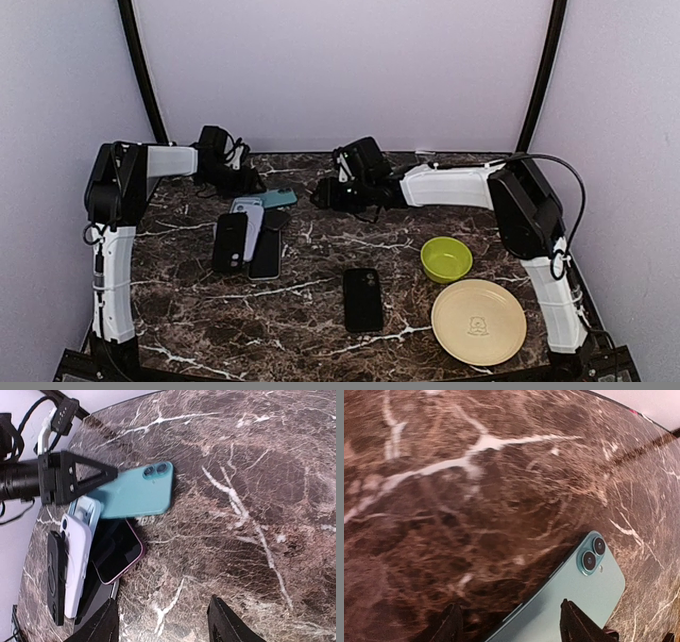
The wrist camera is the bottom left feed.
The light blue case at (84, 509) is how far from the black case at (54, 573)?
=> 104 mm
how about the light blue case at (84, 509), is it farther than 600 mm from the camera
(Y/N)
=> N
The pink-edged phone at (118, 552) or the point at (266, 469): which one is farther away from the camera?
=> The pink-edged phone at (118, 552)
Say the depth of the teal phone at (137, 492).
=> 216 mm
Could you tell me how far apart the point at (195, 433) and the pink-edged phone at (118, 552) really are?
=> 180 mm
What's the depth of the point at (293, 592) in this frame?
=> 113 mm
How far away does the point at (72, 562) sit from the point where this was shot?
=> 217 mm
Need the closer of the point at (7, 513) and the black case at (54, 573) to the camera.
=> The black case at (54, 573)
